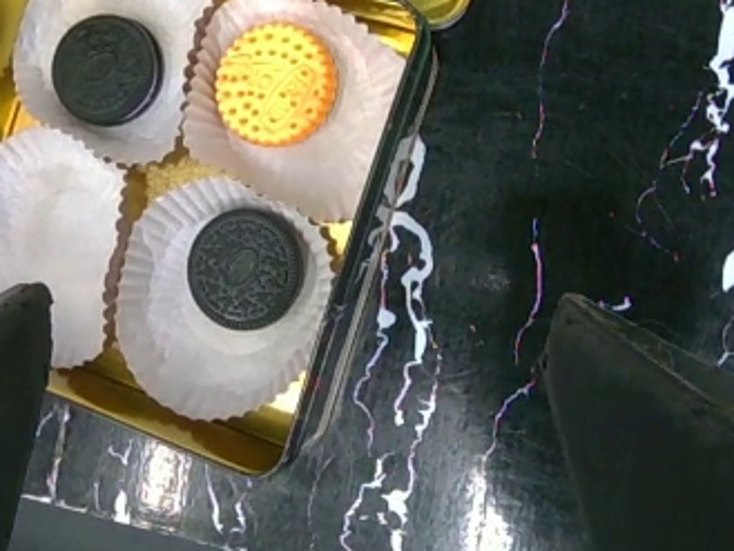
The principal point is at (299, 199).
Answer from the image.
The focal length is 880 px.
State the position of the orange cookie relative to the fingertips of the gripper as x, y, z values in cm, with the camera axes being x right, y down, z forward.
[-0.8, -6.3, 18.5]
